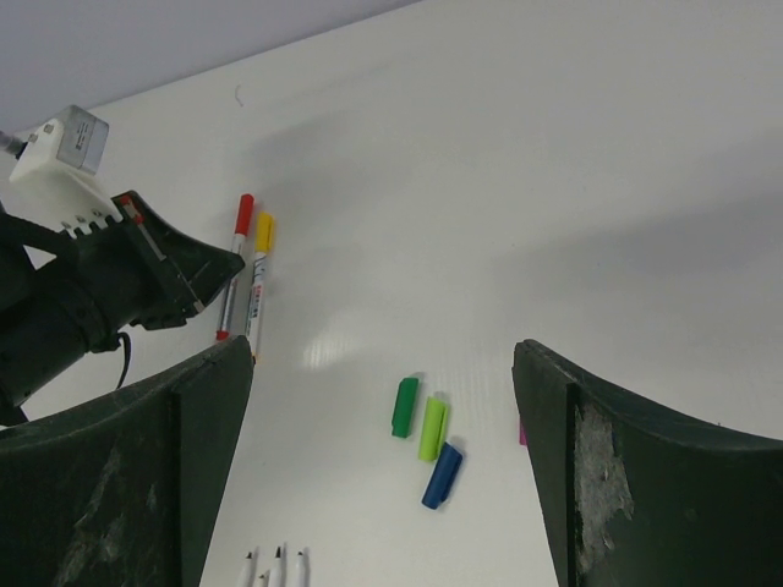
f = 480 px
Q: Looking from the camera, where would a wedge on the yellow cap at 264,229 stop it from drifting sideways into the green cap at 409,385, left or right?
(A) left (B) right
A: (B) right
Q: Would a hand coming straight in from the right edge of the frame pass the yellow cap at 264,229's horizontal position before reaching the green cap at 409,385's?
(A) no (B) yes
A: (A) no
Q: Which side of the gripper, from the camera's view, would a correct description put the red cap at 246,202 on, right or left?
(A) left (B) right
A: (A) left
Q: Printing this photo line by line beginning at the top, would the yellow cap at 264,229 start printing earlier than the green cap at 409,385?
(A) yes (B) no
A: (A) yes
